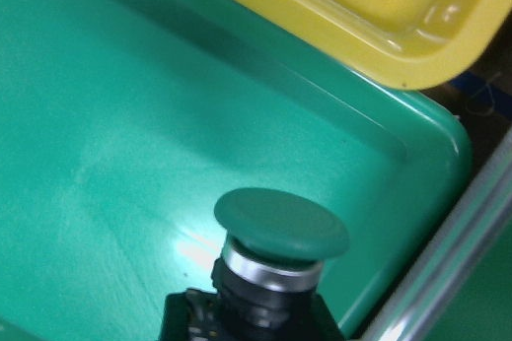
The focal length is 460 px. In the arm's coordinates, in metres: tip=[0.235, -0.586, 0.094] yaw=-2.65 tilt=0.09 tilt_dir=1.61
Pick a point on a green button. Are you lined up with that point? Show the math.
Green button: pixel (283, 223)
Where the gripper would land: (243, 321)
Offset right in the image ≈ 0.012 m
Offset up in the image ≈ 0.040 m
Image right, in the arm's axes = (cos(yaw), sin(yaw)) = (cos(-2.65), sin(-2.65)) = (-0.882, -0.472)
Image up, in the arm's axes = (-sin(yaw), cos(yaw)) = (0.472, -0.882)
Move = offset right × image right + offset up × image up = 0.012 × (-0.882, -0.472) + 0.040 × (0.472, -0.882) = (0.008, -0.041) m
Target = tip + move = (0.235, -0.586) + (0.008, -0.041) = (0.243, -0.627) m
Length of the move = √(0.008² + (-0.041)²) = 0.042 m
Lined up (within 0.02 m)? 0.042 ≥ 0.02, so no
